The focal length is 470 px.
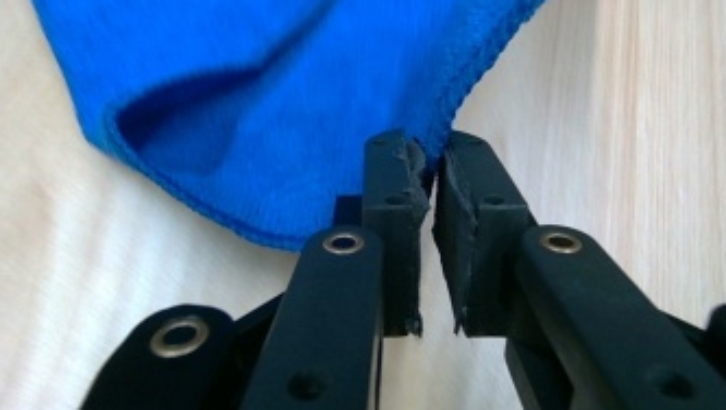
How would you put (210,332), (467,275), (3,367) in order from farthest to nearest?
1. (3,367)
2. (467,275)
3. (210,332)

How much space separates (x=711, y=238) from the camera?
134 millimetres

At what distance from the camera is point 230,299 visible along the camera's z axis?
0.131 m

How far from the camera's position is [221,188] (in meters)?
0.140

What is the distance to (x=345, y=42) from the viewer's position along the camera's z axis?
0.163 metres

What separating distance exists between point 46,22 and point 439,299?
15.8 cm

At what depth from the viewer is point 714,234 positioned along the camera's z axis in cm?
13.4

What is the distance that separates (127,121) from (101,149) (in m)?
0.013

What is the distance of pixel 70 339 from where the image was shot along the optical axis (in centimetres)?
12.9

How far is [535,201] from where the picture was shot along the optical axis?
13.9cm

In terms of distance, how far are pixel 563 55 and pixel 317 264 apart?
129 mm

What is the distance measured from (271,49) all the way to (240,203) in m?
0.058

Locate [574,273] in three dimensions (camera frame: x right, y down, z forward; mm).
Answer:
(31, 10, 68)

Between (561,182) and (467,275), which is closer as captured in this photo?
(467,275)

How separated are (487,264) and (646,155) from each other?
0.094m

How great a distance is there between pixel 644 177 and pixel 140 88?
0.158 metres

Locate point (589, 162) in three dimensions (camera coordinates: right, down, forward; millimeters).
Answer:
(71, -13, 143)

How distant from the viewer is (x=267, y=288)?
128 millimetres

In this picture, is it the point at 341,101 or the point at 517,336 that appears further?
the point at 341,101

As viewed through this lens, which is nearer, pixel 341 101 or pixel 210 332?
pixel 210 332

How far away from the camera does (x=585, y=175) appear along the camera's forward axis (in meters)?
0.142

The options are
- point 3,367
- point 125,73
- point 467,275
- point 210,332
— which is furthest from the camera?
point 125,73

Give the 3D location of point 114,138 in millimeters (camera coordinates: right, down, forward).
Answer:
(-72, -19, 139)
